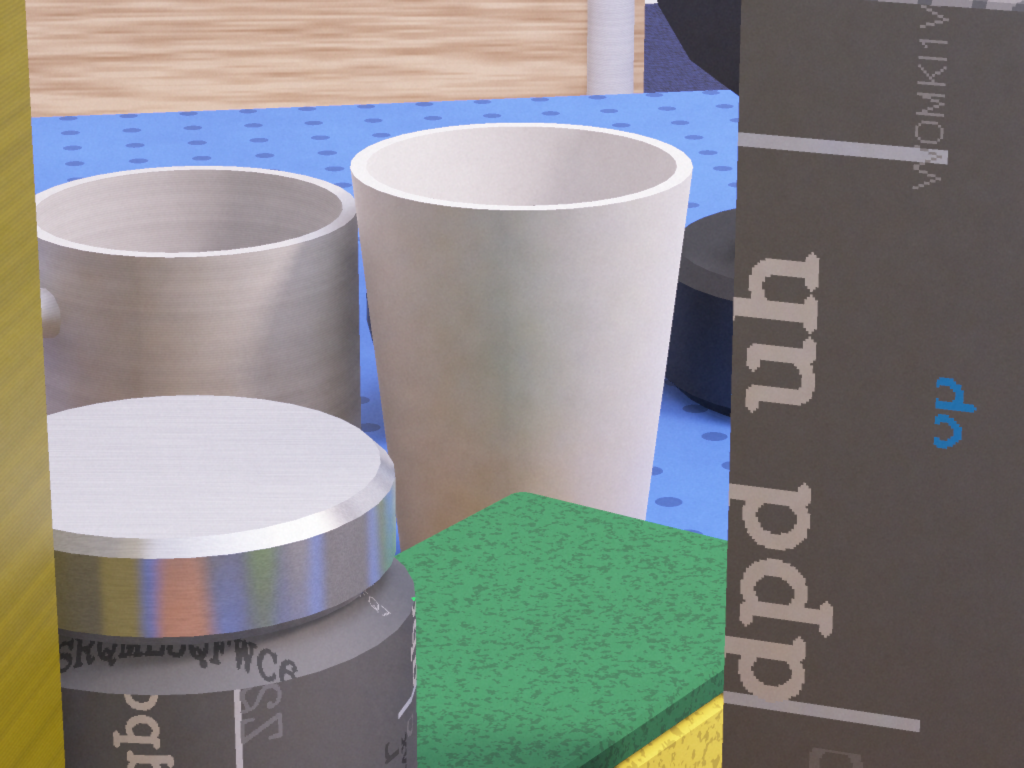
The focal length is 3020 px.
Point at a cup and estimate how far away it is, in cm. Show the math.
Pixel: (519, 312)
Opposite edges: (374, 345), (673, 306)
Size in the image = √((673 − 374)² + (345 − 306)²) = 302 px
Physical size ≈ 5.9 cm
Depth = focal length × physical size / size in the image = 3020 × 5.9 / 302 = 59.0 cm
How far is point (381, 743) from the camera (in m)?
0.412
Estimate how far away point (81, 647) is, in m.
0.396
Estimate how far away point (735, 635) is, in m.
0.423
